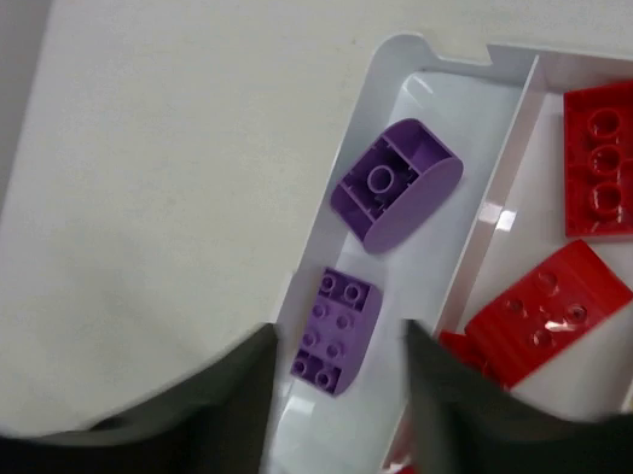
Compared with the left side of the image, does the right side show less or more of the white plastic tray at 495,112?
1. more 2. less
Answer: 1
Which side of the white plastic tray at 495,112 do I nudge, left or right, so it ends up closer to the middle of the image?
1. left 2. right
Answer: 2
